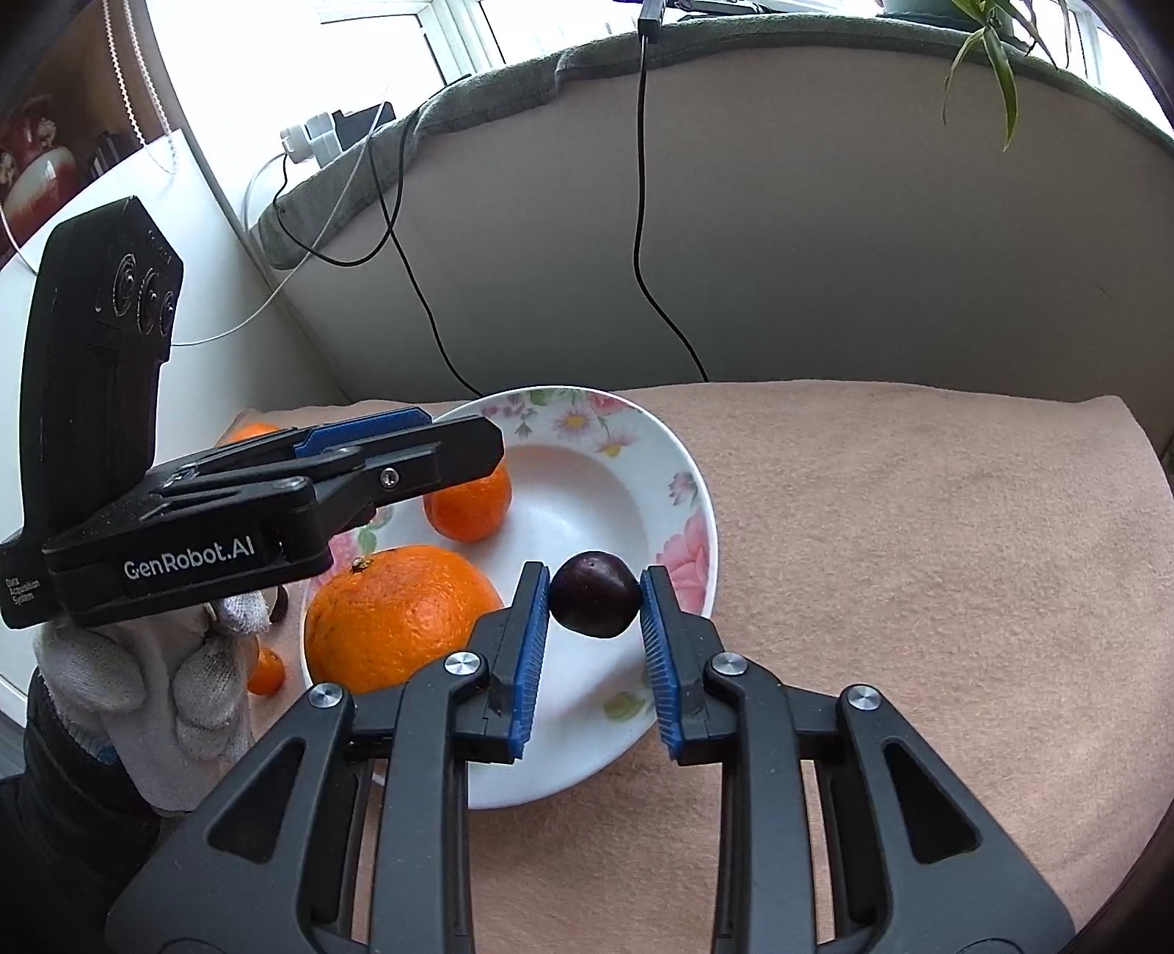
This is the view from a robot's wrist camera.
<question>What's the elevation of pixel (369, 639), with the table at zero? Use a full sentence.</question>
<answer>Pixel (369, 639) is 2.5 inches above the table.</answer>
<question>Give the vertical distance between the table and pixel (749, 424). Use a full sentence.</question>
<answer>Measured up from the table, pixel (749, 424) is at 0.0 inches.</answer>
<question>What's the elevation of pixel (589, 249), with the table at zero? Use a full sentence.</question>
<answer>Pixel (589, 249) is 1.1 inches above the table.</answer>
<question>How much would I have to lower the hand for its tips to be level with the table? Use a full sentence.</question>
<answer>To bring its tips level with the table, the hand must descend 1.5 inches.</answer>
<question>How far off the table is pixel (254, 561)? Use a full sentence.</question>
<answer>Relative to the table, the height of pixel (254, 561) is 4.3 inches.</answer>
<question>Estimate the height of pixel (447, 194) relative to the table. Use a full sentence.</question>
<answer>Pixel (447, 194) is 4.2 inches above the table.</answer>
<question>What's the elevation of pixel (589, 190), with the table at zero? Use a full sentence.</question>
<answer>Measured up from the table, pixel (589, 190) is at 3.0 inches.</answer>
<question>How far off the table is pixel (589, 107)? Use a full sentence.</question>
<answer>Measured up from the table, pixel (589, 107) is at 5.5 inches.</answer>
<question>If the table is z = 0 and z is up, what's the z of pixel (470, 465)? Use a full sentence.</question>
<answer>Measured up from the table, pixel (470, 465) is at 2.8 inches.</answer>
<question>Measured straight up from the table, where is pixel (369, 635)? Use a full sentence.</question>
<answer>Measured up from the table, pixel (369, 635) is at 2.6 inches.</answer>
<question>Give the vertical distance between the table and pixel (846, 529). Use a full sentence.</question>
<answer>Relative to the table, the height of pixel (846, 529) is 0.0 inches.</answer>
